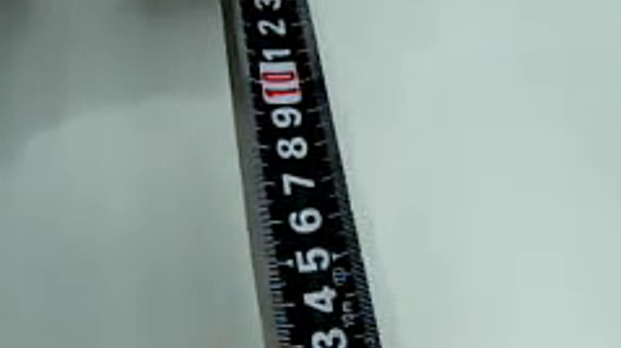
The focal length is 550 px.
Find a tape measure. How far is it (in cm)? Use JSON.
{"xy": [307, 258], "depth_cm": 12.5}
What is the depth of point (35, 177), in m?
0.152
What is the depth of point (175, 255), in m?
0.144
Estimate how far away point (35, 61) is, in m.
0.167
